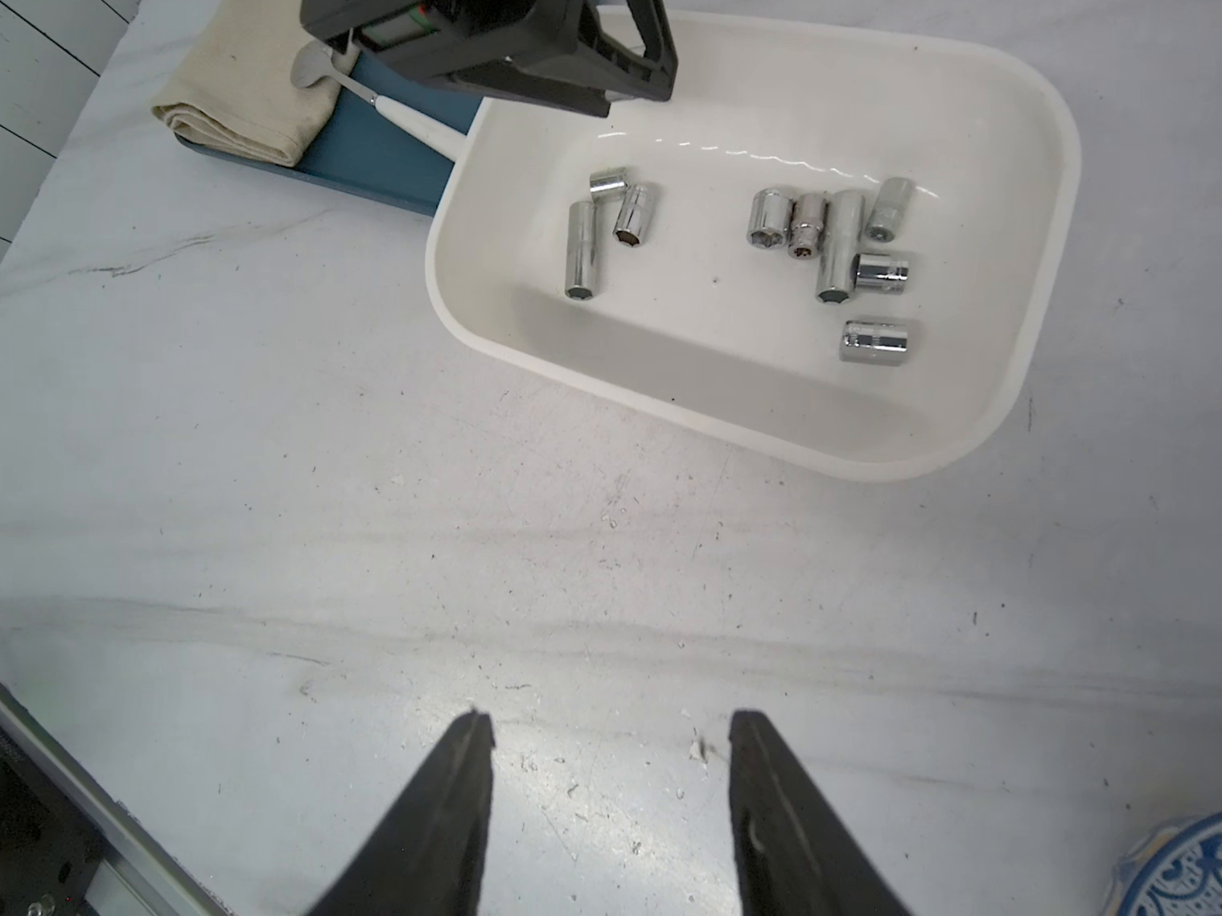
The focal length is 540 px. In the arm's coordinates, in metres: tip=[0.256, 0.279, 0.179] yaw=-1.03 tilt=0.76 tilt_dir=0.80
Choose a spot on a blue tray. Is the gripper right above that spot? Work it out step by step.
Blue tray: at (365, 160)
Spot straight below the gripper: (701, 649)
Error right in the picture ≈ -0.212 m
Error up in the picture ≈ 0.284 m
Picture right, in the arm's axes = (cos(yaw), sin(yaw)) = (cos(-1.03), sin(-1.03)) = (0.515, -0.857)
Picture up, in the arm's axes = (-sin(yaw), cos(yaw)) = (0.857, 0.515)
Move = error right × picture right + error up × picture up = -0.212 × (0.515, -0.857) + 0.284 × (0.857, 0.515) = (0.134, 0.328) m
Goal = tip + move = (0.256, 0.279) + (0.134, 0.328) = (0.390, 0.607) m
Distance to move = √(0.134² + 0.328²) = 0.354 m
Lined up (within 0.02 m)? 0.354 ≥ 0.02, so no
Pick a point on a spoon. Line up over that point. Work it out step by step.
Spoon: at (311, 63)
Spot straight below the gripper: (701, 649)
Error right in the picture ≈ -0.250 m
Error up in the picture ≈ 0.349 m
Picture right, in the arm's axes = (cos(yaw), sin(yaw)) = (cos(-1.03), sin(-1.03)) = (0.515, -0.857)
Picture up, in the arm's axes = (-sin(yaw), cos(yaw)) = (0.857, 0.515)
Move = error right × picture right + error up × picture up = -0.250 × (0.515, -0.857) + 0.349 × (0.857, 0.515) = (0.170, 0.394) m
Goal = tip + move = (0.256, 0.279) + (0.170, 0.394) = (0.426, 0.673) m
Distance to move = √(0.170² + 0.394²) = 0.429 m
Lined up already (within 0.02 m)? 0.429 ≥ 0.02, so no
